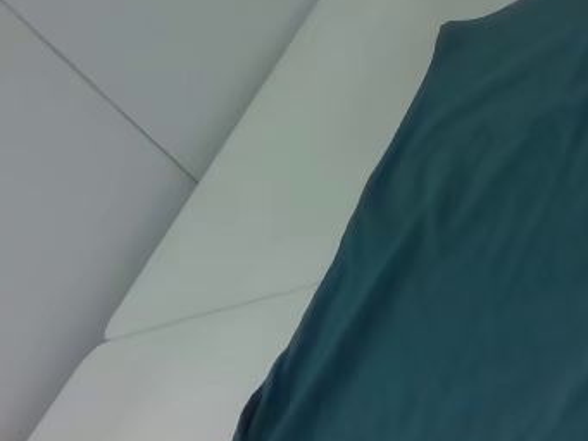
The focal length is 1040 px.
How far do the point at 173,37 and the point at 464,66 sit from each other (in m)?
0.439

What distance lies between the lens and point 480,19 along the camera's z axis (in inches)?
30.62

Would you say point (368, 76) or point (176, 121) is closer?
point (368, 76)

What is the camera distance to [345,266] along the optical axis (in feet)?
2.205

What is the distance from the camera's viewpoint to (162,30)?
108.7cm

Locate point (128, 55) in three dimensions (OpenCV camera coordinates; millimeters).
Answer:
(-170, -170, 1061)

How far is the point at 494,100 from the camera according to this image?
0.677 meters

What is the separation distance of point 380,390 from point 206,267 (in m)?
0.357

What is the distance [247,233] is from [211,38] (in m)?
0.339

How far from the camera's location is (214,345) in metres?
0.757

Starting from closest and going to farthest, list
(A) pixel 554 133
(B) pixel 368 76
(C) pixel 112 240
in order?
(A) pixel 554 133 → (B) pixel 368 76 → (C) pixel 112 240

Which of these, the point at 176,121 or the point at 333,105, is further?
the point at 176,121

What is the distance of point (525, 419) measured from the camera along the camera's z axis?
45.2 centimetres

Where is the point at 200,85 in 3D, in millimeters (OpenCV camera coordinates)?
(-100, -145, 1110)

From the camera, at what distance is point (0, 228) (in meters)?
0.966

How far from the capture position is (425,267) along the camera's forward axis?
598 millimetres

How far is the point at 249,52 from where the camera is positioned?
3.774ft

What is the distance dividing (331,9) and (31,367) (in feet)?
1.628

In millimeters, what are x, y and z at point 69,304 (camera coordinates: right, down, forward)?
(-215, 80, 999)

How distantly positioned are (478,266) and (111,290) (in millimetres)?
542

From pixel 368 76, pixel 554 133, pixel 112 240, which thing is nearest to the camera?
pixel 554 133

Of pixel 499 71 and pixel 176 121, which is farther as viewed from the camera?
pixel 176 121

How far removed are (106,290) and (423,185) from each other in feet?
1.476
